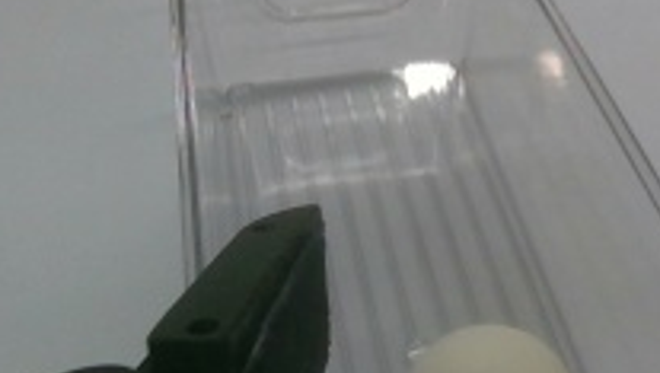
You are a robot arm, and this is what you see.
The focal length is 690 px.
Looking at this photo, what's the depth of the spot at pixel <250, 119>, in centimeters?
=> 26.6
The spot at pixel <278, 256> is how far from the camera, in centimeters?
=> 8.9
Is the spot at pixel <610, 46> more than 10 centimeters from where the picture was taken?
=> Yes
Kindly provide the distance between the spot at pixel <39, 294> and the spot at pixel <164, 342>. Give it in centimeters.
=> 17.1
